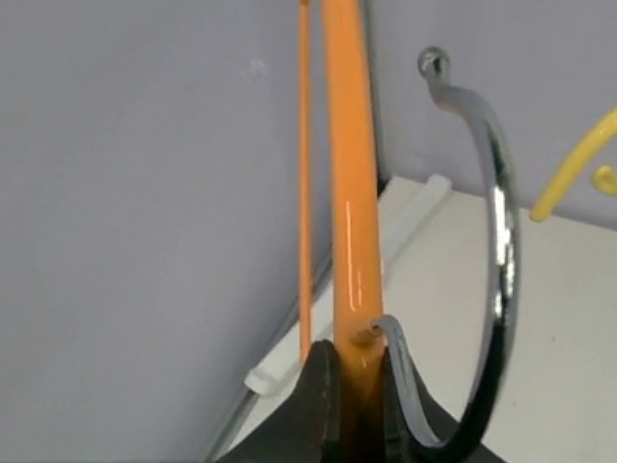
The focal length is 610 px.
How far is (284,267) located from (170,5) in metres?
0.332

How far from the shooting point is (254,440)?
87 millimetres

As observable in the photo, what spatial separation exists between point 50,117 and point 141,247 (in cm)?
13.0

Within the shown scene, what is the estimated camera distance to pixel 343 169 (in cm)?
14.4

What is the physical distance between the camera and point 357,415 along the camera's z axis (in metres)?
0.112

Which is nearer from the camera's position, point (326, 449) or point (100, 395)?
point (326, 449)

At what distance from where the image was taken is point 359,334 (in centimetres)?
12.7

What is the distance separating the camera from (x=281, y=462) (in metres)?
0.077

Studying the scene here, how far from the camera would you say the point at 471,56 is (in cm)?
66.1

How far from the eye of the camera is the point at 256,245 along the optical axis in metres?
0.642

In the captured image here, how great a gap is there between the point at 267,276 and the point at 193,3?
30.5 cm

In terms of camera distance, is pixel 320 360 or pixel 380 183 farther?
pixel 380 183

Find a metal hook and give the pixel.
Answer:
(499, 245)

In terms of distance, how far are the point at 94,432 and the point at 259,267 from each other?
236mm

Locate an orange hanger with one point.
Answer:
[349, 197]

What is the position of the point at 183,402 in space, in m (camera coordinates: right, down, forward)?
(-0.121, 0.168, 0.598)

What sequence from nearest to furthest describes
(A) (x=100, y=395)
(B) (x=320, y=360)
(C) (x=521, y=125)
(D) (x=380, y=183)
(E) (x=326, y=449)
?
1. (E) (x=326, y=449)
2. (B) (x=320, y=360)
3. (A) (x=100, y=395)
4. (C) (x=521, y=125)
5. (D) (x=380, y=183)

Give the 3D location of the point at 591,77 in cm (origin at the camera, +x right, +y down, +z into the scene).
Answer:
(29.0, -15.9, 60.7)

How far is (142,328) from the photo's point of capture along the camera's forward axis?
1.690 ft
